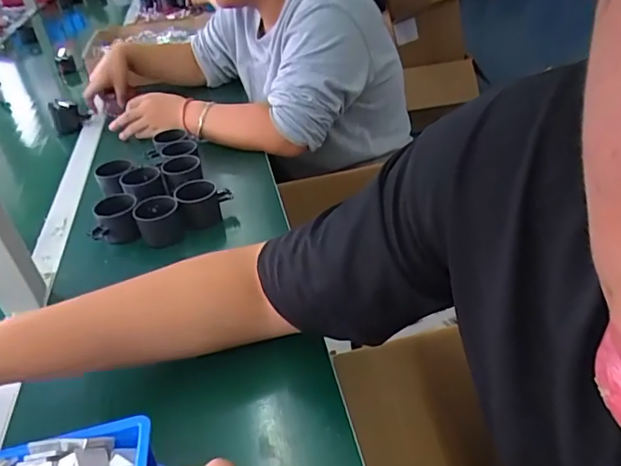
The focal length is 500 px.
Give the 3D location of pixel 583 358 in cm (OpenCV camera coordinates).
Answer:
(13.7, 6.3, 25.2)

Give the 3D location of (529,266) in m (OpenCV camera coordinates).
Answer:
(0.115, 0.018, 0.265)

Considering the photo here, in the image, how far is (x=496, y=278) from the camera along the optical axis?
0.281 meters

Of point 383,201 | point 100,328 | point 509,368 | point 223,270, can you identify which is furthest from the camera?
point 223,270

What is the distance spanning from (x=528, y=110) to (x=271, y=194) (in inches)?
20.67

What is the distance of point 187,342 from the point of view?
454 millimetres

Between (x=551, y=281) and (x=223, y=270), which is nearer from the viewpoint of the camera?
(x=551, y=281)

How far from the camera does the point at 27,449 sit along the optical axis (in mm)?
358

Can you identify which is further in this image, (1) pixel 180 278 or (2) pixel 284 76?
(2) pixel 284 76

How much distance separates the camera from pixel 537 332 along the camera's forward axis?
0.272 meters

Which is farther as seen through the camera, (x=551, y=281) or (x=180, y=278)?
(x=180, y=278)

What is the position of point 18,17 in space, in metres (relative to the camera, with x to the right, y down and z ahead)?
(-1.181, -0.873, 2.040)

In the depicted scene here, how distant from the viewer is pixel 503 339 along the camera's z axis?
0.953 ft

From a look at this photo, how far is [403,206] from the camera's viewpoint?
0.325 m

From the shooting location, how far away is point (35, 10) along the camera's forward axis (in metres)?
2.042

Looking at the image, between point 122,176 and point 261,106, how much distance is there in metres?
0.262

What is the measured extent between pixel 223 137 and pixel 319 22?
248 mm

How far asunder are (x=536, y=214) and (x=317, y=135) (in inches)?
23.91

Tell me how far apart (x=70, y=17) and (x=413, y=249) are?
238.1cm

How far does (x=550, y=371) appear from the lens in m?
0.271

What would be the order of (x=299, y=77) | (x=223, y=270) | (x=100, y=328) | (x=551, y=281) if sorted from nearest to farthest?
(x=551, y=281), (x=100, y=328), (x=223, y=270), (x=299, y=77)

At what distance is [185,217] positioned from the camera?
2.144 ft

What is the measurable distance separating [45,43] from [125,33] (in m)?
0.940
